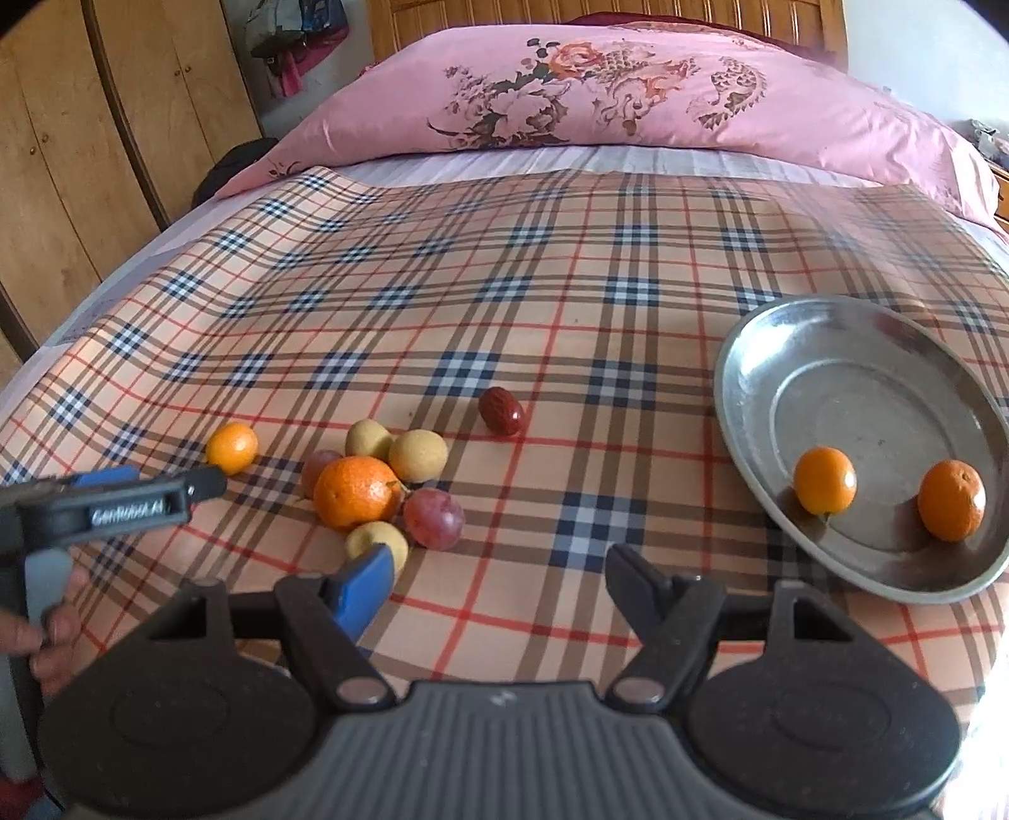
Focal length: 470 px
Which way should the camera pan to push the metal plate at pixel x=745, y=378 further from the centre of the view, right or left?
Left.
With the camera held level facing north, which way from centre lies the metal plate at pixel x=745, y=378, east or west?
East.
